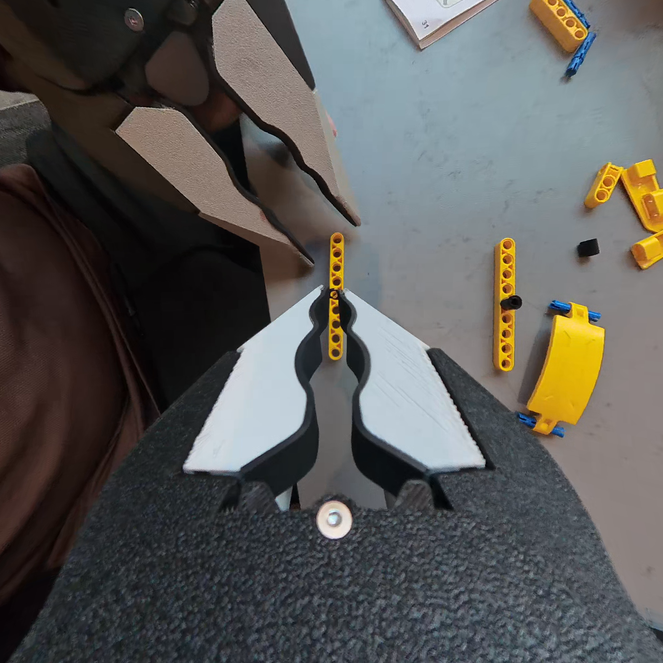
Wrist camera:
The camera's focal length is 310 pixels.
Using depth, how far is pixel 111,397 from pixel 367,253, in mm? I get 235 millimeters.
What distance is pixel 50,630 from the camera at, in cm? I'd say 4.5 centimeters.
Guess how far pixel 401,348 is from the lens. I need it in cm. About 9.8 centimeters.
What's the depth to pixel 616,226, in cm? Its depth is about 16.5 centimeters.
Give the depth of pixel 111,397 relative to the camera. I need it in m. Its depth is about 0.254 meters.
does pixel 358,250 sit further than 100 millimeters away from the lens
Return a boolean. true
